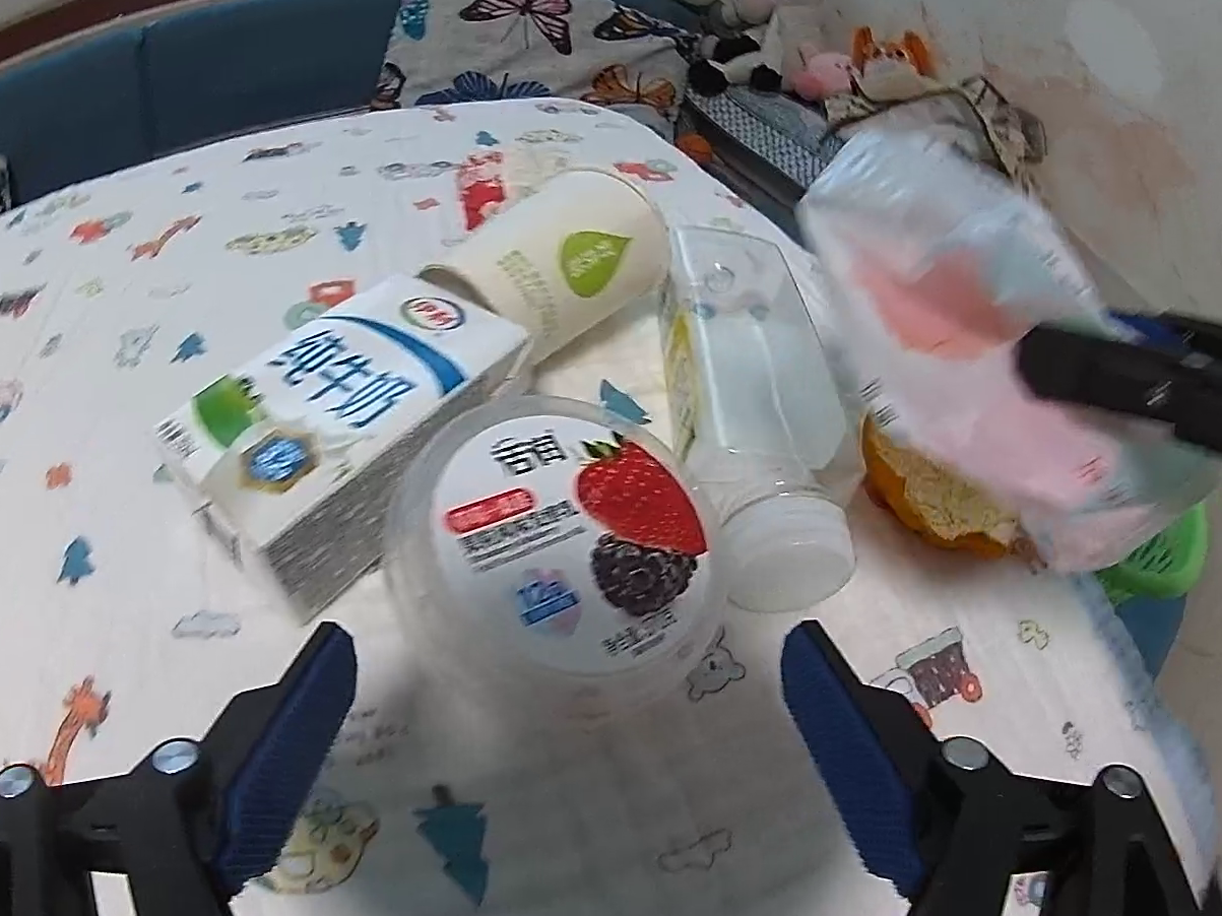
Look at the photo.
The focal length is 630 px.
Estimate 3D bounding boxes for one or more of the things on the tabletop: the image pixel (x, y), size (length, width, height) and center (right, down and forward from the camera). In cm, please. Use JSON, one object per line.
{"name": "round plastic yogurt cup", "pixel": [557, 558], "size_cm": [8.1, 8.0, 4.6], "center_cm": [-1.2, 3.0, 16.2]}

